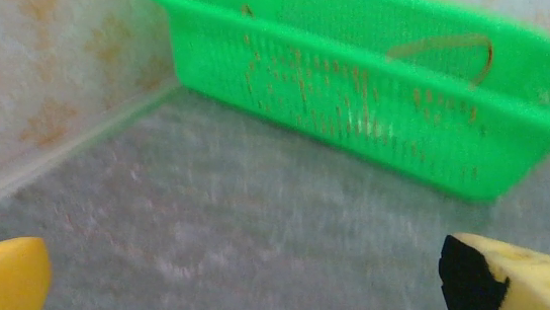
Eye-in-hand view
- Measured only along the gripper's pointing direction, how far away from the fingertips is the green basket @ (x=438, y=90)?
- About 0.16m
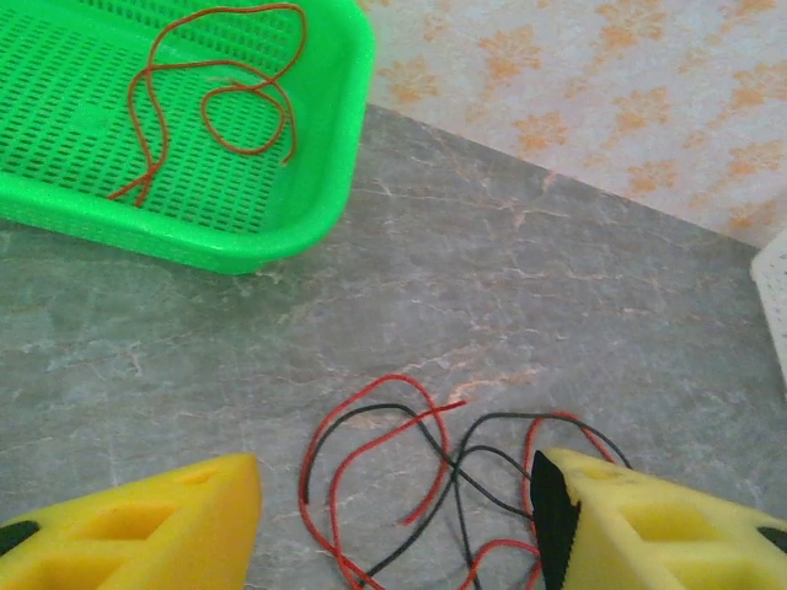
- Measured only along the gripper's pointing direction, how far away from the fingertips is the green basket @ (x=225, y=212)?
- About 0.29m
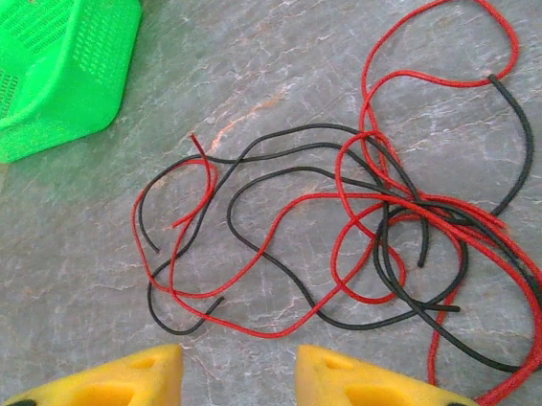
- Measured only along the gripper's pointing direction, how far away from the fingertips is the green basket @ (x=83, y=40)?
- About 0.37m
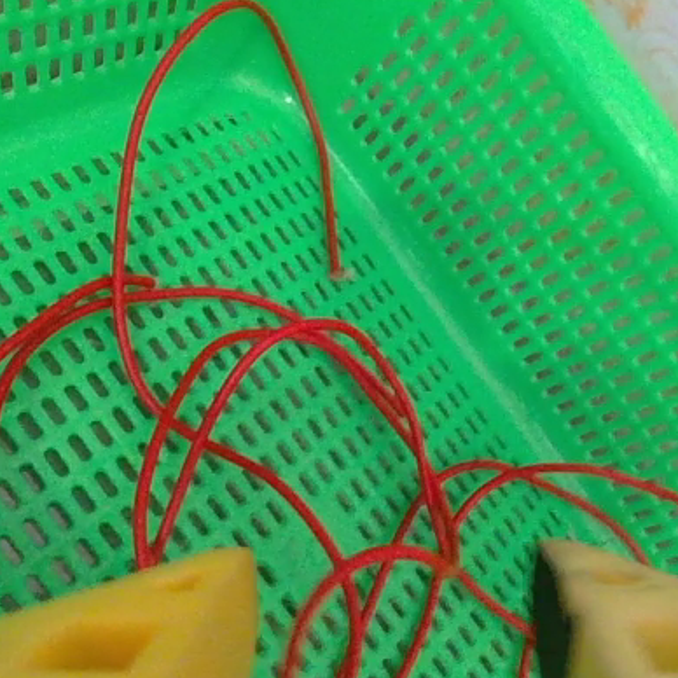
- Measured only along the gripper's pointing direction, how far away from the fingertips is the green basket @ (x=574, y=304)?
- About 0.15m
